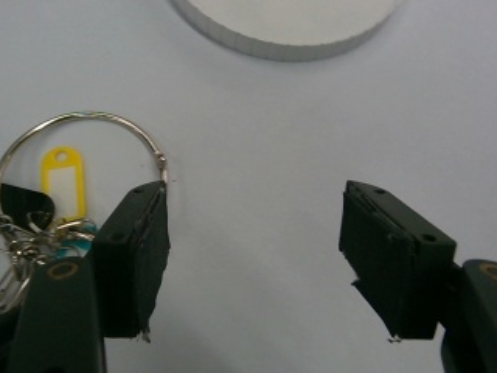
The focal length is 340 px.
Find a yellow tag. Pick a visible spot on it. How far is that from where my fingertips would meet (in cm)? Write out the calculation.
Where the fingertips would meet: pixel (252, 205), depth ≈ 11.2 cm
Yellow tag: pixel (62, 184), depth ≈ 18.3 cm
Ahead = object depth - fingertip depth = 18.3 - 11.2 = 7.1 cm
Right of the fingertips ≈ -9.8 cm
Down from the fingertips ≈ -0.8 cm
Distance = √(ahead² + right² + down²) = √(7.1² + (-9.8)² + (-0.8)²) = 12.1 cm
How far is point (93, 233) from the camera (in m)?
0.170
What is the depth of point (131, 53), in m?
0.207
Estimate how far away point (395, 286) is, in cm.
7.6
